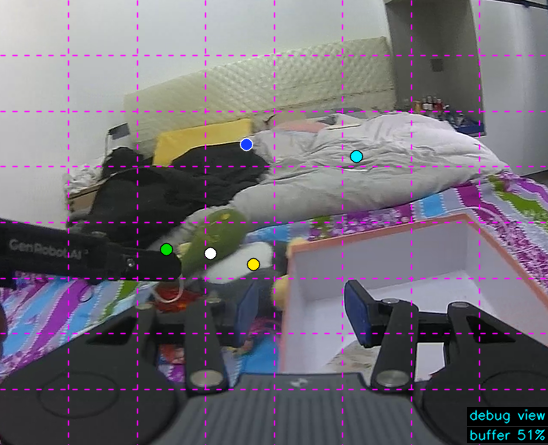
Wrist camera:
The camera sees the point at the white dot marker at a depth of 22.1 in.
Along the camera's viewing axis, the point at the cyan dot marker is 41.4 in out.
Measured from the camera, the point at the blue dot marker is 47.9 in away.
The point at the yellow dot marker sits 21.3 in from the camera.
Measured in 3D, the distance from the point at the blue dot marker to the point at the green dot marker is 23.0 in.
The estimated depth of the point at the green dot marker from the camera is 31.7 in.
